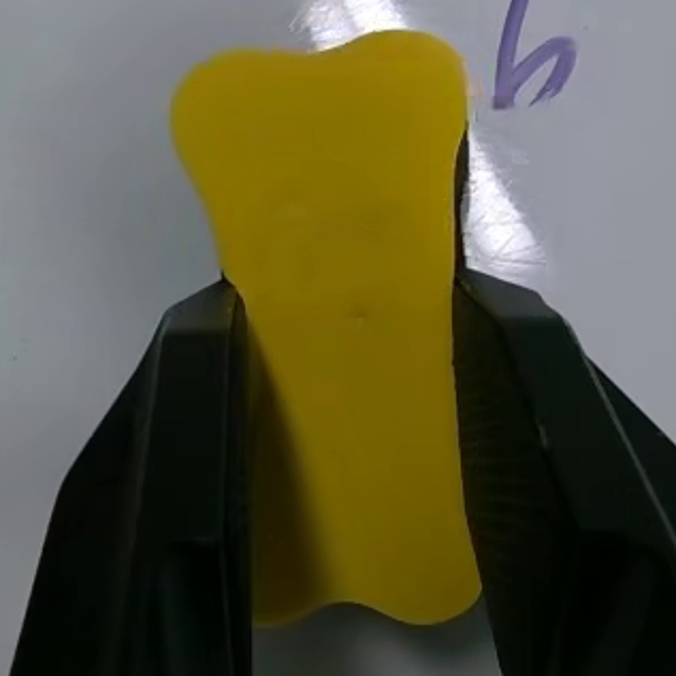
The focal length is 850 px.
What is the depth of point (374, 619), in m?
0.105
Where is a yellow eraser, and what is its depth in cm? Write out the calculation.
Location: (318, 156)
Edge pixels: (317, 53), (331, 601)
Apparent size = √((331 − 317)² + (601 − 53)²) = 548 px
Real size ≈ 6.1 cm
Distance = focal length × real size / apparent size = 850 × 6.1 / 548 = 9.5 cm
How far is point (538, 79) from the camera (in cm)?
11.7
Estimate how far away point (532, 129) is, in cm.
11.5
